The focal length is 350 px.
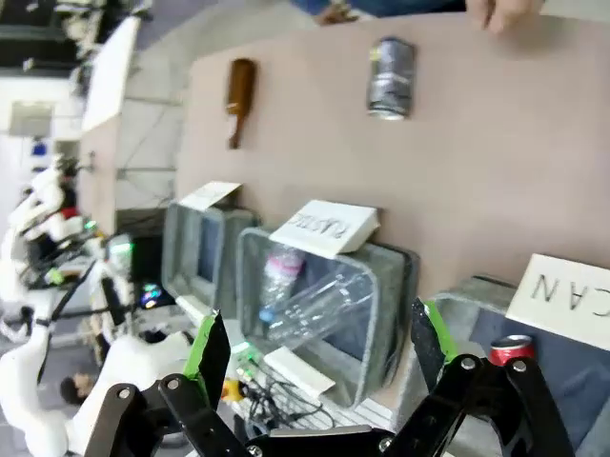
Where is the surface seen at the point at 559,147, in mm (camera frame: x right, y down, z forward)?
(287, -98, 308)

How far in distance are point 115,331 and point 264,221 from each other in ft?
4.91

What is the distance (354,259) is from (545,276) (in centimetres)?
22.1

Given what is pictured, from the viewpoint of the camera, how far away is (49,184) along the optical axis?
57.82 inches

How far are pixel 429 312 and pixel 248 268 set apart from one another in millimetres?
502

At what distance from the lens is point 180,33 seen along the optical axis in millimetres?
2936

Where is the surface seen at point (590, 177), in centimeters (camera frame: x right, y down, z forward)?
(31.4, -6.2, 28.5)

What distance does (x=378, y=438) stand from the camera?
0.08 m

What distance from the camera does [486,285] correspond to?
34.9 cm

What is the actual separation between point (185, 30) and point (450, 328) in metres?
3.51

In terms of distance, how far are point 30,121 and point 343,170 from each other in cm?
520.1

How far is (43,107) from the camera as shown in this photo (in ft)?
12.17

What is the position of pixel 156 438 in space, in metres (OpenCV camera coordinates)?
(-0.050, 0.069, 0.096)

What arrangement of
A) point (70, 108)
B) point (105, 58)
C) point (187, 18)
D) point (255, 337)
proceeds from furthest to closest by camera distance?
point (70, 108) → point (187, 18) → point (105, 58) → point (255, 337)

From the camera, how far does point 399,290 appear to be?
42.9 cm

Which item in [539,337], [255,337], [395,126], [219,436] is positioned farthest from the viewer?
[255,337]

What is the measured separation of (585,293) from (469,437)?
0.828ft

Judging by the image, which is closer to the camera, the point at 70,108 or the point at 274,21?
the point at 274,21

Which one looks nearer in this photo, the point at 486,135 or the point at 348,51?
the point at 486,135

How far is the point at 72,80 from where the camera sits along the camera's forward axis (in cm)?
393.8

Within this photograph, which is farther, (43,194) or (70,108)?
(70,108)

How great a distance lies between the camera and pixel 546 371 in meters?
0.32

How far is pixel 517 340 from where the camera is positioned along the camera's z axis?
1.109ft
